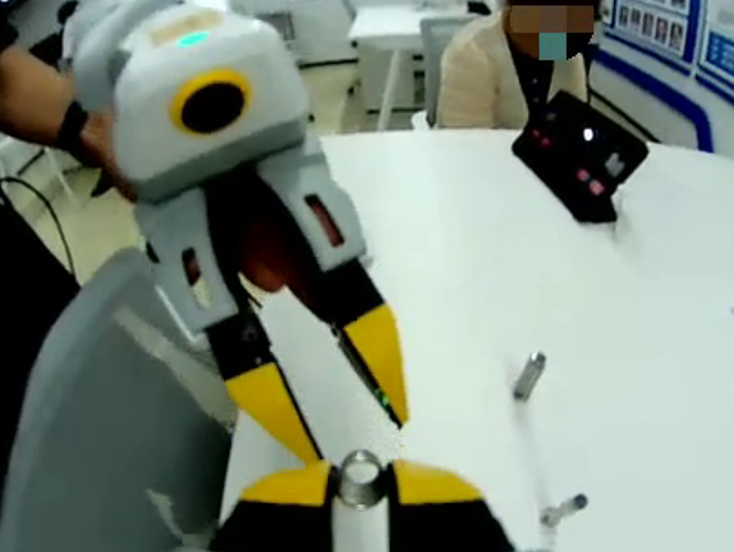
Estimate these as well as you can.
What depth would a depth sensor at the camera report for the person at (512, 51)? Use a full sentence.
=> The camera sees the person at (512, 51) at a depth of 66.7 cm.
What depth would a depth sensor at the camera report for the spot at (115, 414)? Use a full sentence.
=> The camera sees the spot at (115, 414) at a depth of 24.5 cm.
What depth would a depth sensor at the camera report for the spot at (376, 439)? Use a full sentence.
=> The camera sees the spot at (376, 439) at a depth of 28.5 cm.
